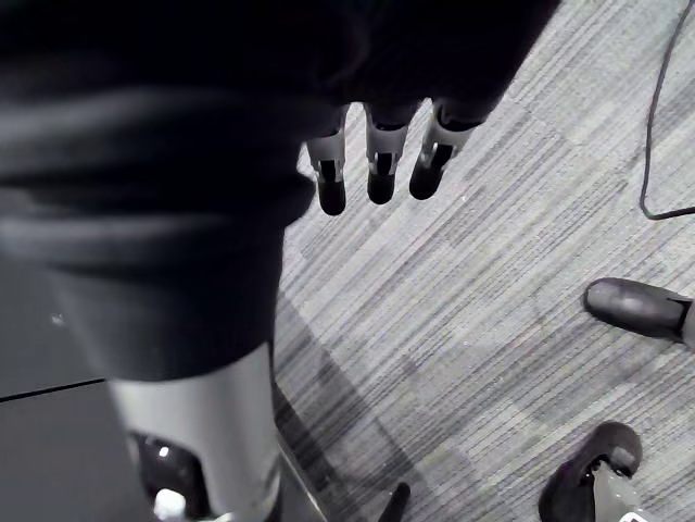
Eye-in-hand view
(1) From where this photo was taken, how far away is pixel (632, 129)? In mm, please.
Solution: 528 millimeters.
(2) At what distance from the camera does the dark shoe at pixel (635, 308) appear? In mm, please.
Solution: 480 millimeters.
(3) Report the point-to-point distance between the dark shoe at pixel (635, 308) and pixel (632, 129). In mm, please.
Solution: Roughly 291 millimeters.
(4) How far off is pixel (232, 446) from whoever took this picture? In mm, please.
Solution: The camera is 78 millimeters from pixel (232, 446).
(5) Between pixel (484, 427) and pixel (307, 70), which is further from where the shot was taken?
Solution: Pixel (484, 427) is the farther one.
